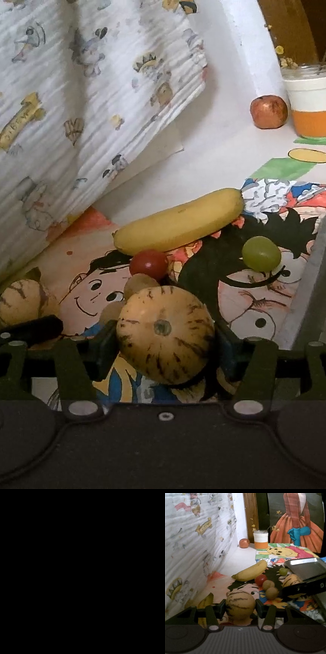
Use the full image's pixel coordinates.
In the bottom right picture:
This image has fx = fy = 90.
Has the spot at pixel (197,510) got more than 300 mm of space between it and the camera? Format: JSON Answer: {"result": false}
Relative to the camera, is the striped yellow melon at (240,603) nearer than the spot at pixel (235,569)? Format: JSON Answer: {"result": true}
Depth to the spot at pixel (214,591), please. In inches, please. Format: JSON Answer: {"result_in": 8.6}
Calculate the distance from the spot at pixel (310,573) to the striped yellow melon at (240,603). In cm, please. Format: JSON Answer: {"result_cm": 27.9}
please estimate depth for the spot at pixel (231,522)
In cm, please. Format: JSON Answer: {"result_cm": 32.6}
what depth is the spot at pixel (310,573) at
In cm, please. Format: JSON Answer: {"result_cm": 26.5}
